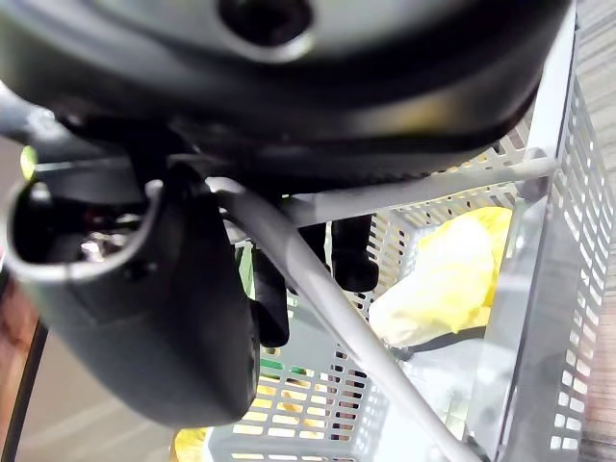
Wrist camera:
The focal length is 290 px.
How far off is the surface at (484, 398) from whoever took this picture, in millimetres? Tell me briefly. Relative to the camera, the surface at (484, 398) sits at a depth of 121 millimetres.
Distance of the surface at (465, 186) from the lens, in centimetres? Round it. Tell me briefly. The surface at (465, 186) has a depth from the camera of 10 centimetres.
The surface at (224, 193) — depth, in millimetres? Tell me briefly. The surface at (224, 193) appears at a camera distance of 68 millimetres.
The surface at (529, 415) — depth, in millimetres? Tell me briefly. The depth of the surface at (529, 415) is 127 millimetres.
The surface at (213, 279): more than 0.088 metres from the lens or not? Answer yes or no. No.
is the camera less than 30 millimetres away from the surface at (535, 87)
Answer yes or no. No.
